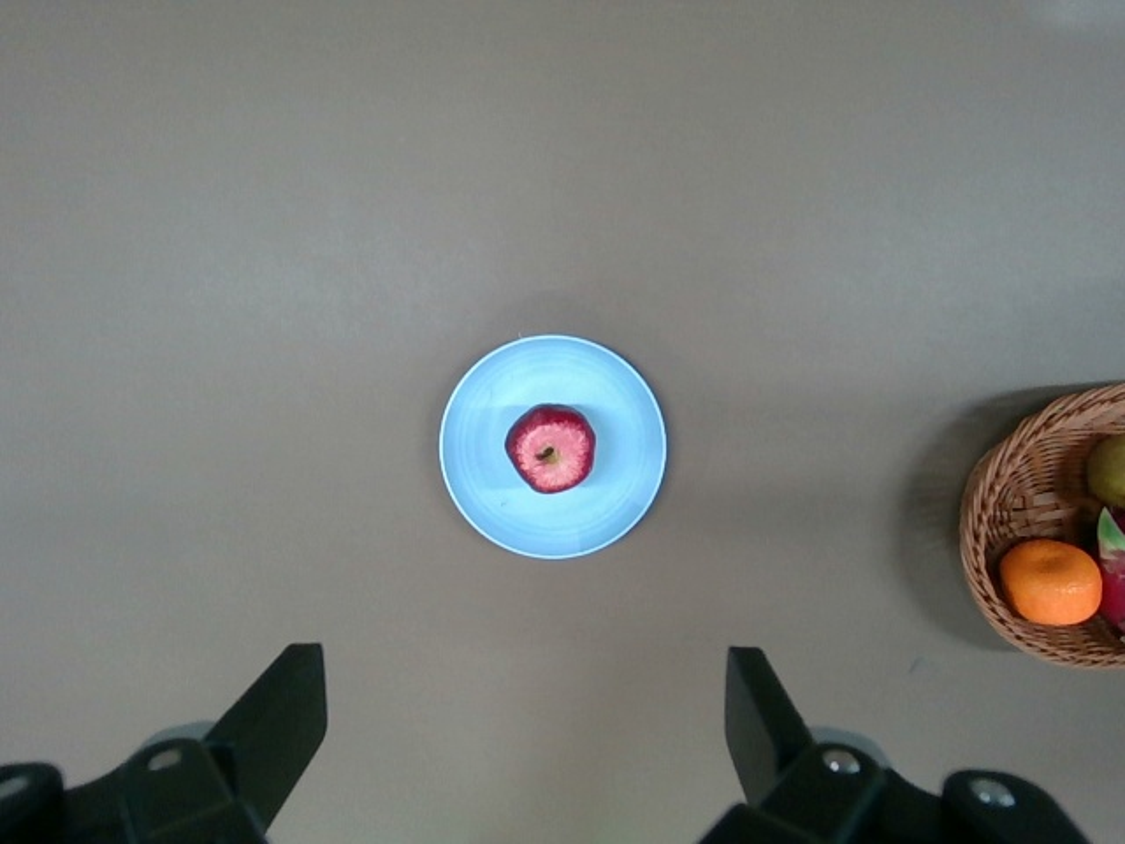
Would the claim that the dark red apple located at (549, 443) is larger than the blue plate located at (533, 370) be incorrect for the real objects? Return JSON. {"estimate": "yes"}
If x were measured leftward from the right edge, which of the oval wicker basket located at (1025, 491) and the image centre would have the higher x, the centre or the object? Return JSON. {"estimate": "the centre"}
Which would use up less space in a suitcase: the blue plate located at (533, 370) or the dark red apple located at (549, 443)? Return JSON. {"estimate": "the dark red apple"}
